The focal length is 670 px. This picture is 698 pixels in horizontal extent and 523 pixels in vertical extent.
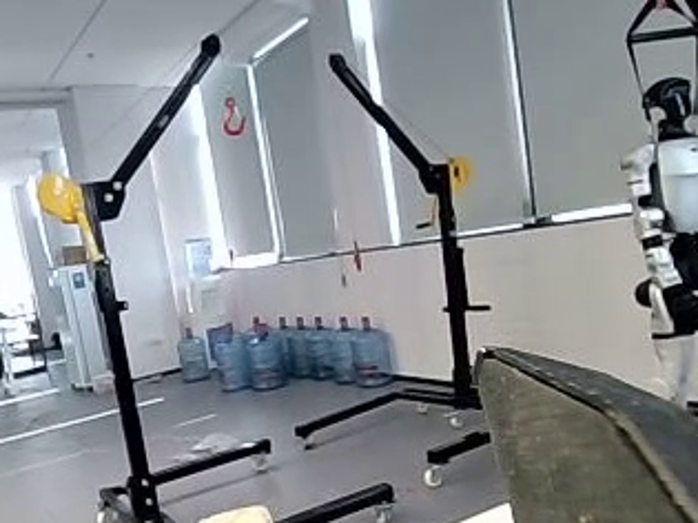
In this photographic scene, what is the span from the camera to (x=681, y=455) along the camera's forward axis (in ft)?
0.216

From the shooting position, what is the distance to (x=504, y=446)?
9.7 centimetres

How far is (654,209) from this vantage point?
211.4 centimetres

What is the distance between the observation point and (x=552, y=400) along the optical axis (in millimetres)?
81

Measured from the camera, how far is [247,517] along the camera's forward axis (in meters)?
0.172
